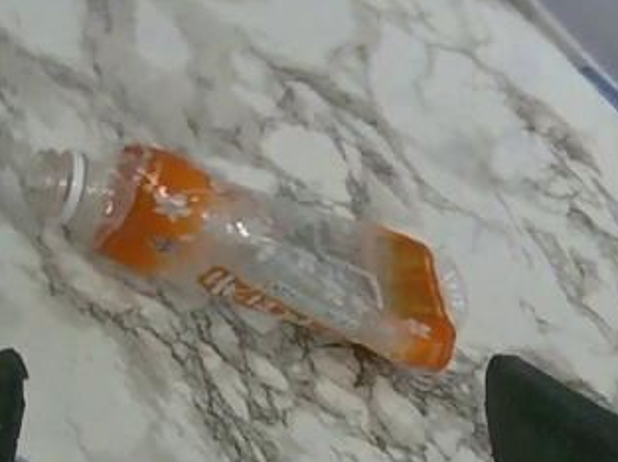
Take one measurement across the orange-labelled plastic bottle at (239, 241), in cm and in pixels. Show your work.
Real size ≈ 21.2 cm
Endpoints: (30, 170), (458, 316)
Size in the image = √((458 - 30)² + (316 - 170)²) = 452 px
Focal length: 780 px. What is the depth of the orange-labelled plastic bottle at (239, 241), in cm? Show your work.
Distance from the camera = focal length × real size / size in the image = 780 × 21.2 / 452 = 36.6 cm
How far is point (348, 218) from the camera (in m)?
0.43
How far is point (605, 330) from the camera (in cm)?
49.8
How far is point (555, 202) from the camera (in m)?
0.52
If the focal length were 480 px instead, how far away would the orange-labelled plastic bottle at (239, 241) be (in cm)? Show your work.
Distance from the camera = focal length × real size / size in the image = 480 × 21.2 / 452 = 22.5 cm
